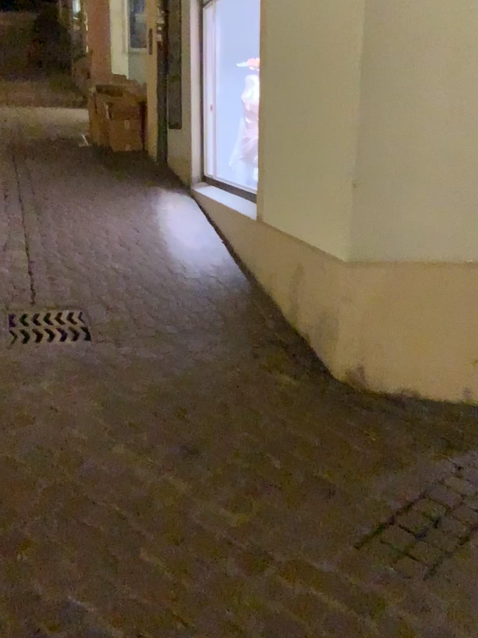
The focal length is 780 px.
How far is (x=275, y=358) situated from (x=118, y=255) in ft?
6.01

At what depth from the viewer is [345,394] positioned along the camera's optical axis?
122 inches

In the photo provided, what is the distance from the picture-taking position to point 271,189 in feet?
13.6

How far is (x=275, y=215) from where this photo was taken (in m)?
4.13

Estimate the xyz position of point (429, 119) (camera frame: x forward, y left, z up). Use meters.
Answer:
(2.94, -0.72, 0.75)

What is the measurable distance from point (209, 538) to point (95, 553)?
313 millimetres

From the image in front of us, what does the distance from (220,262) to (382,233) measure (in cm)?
181

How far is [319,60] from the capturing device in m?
3.22

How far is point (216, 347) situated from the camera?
3.48 metres

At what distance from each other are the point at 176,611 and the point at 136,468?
26.1 inches

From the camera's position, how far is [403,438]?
281 centimetres

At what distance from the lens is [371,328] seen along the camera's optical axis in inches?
124

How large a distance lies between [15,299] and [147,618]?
8.24 feet

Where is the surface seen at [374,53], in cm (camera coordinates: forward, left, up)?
(294, -51, 100)

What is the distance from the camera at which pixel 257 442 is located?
2.69 m

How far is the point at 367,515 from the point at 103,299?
2175mm

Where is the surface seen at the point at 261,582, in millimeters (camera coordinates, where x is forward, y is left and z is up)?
(1997, -57, -678)

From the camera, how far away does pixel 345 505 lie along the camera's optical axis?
237cm
